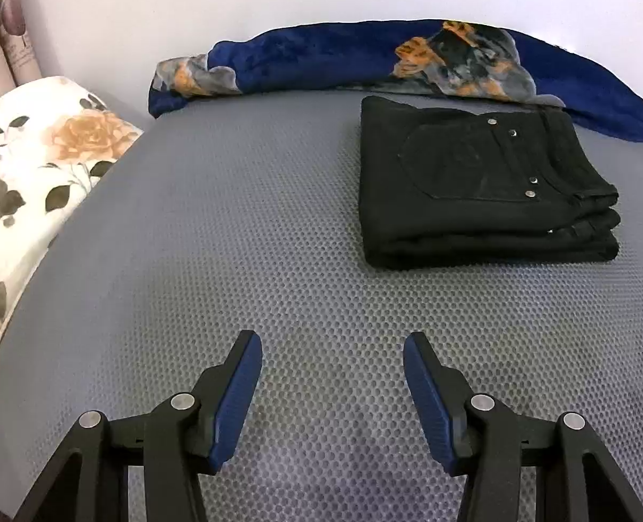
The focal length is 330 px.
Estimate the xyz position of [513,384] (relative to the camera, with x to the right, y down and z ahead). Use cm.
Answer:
(12.9, 8.5, 18.5)

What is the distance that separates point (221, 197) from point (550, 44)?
0.55 m

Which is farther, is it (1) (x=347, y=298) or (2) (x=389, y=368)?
(1) (x=347, y=298)

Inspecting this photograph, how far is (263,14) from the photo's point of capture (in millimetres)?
454

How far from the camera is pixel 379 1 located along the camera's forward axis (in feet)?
1.34

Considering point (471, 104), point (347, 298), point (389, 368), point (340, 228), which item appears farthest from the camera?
point (471, 104)

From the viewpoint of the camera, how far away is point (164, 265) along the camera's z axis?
0.921 ft

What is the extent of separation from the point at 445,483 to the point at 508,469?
0.14 meters

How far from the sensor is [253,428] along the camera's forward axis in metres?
0.19

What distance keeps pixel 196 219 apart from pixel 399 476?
285 mm

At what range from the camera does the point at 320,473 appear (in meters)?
0.17

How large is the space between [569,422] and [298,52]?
509 mm

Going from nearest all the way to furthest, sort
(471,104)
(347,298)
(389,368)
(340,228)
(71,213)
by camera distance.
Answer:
(389,368) → (347,298) → (340,228) → (71,213) → (471,104)

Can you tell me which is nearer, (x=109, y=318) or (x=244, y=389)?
(x=244, y=389)

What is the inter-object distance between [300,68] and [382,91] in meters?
0.13

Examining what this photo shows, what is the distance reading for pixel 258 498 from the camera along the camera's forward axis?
0.529 feet

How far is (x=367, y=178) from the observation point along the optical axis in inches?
11.07

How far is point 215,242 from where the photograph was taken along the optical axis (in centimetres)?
29.1

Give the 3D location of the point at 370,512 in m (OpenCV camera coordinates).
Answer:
(0.027, 0.147, 0.149)

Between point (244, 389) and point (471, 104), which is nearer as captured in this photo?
point (244, 389)

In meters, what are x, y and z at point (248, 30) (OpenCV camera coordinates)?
(-0.136, -0.416, 0.479)

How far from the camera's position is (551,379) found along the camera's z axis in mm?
180

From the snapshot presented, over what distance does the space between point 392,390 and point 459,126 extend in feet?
0.91
